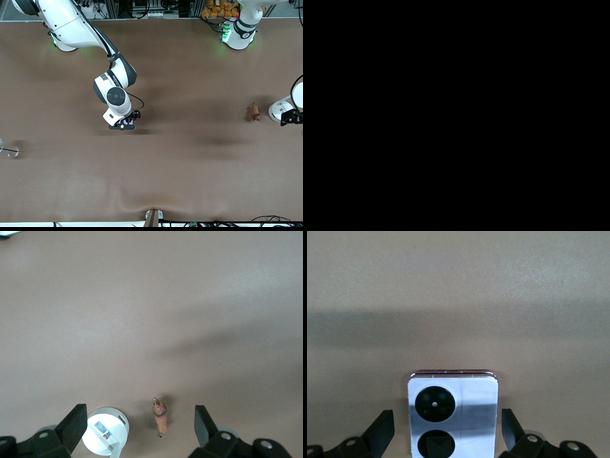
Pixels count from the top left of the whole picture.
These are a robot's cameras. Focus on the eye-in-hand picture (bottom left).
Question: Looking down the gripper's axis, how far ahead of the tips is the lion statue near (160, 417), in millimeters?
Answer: 254

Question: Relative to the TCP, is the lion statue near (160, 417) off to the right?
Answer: yes

